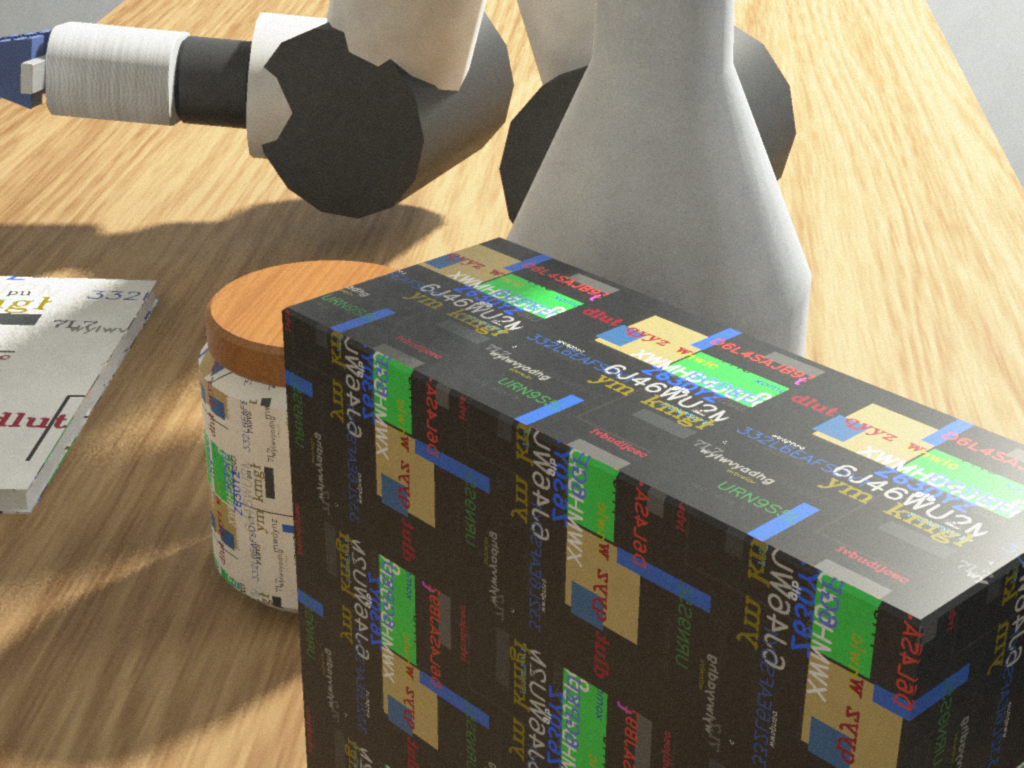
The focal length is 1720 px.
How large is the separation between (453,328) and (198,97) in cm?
61.5

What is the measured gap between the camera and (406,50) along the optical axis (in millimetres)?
846

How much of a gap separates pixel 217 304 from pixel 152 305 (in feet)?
0.886

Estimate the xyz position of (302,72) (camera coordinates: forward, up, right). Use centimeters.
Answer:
(87.6, 15.9, -10.7)

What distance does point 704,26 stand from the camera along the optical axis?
0.375m

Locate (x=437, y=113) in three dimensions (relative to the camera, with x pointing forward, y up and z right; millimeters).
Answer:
(874, 138, -38)

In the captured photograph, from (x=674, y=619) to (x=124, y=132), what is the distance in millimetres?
903

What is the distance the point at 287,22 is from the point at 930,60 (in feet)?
1.888

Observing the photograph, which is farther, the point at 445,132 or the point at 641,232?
the point at 445,132

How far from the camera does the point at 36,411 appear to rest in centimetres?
72.8

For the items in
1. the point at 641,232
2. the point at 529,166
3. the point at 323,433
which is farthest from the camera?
the point at 529,166

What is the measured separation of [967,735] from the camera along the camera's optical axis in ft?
0.845

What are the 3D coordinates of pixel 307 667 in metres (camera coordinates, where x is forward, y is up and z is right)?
(0.366, -0.060, -0.044)

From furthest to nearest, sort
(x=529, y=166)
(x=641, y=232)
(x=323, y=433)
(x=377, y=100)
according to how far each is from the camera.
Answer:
(x=377, y=100)
(x=529, y=166)
(x=641, y=232)
(x=323, y=433)

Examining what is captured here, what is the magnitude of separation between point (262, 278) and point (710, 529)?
0.382m

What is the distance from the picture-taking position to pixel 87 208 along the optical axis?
38.67 inches

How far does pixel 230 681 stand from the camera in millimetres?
575

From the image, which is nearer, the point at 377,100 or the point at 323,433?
the point at 323,433

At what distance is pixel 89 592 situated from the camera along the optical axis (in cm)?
62.3

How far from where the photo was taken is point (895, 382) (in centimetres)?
78.5

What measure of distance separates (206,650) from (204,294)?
0.316 meters

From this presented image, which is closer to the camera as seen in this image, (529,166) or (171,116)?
(529,166)

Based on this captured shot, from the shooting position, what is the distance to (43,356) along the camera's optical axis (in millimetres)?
777
